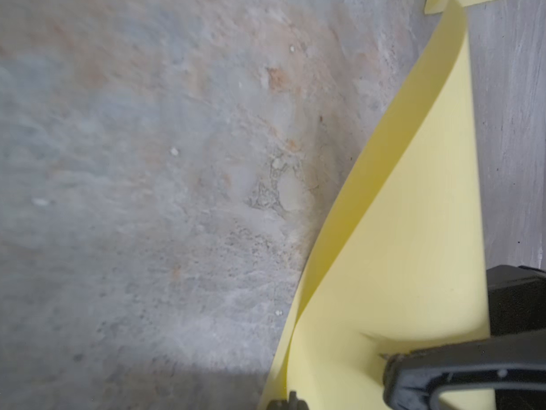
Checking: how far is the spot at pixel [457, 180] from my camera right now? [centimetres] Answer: I'd estimate 8.1 cm.
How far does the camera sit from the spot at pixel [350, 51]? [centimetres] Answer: 11.3 cm or so.
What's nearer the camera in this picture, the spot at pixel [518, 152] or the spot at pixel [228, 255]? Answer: That's the spot at pixel [228, 255].
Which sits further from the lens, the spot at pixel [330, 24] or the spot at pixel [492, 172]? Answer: The spot at pixel [492, 172] is deeper.
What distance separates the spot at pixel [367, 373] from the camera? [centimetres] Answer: Around 9.3 cm.
